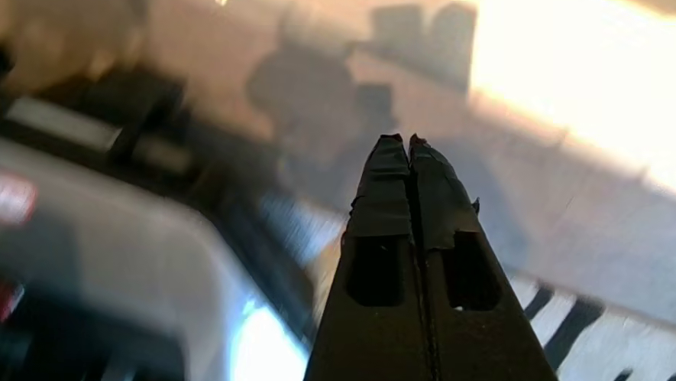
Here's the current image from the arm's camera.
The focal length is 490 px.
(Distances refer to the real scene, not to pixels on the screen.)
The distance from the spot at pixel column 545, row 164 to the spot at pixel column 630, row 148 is 9.5 centimetres.
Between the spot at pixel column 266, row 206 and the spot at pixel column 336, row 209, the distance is 8.2 centimetres.
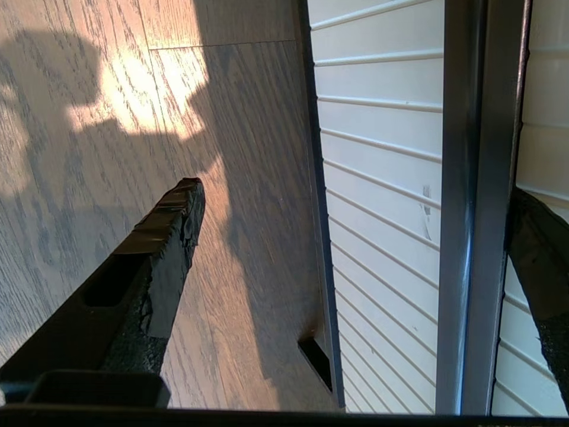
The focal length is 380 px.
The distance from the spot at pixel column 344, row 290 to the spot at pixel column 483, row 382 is 14.8 centimetres.
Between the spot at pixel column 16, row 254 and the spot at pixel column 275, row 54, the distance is 27.6 centimetres.
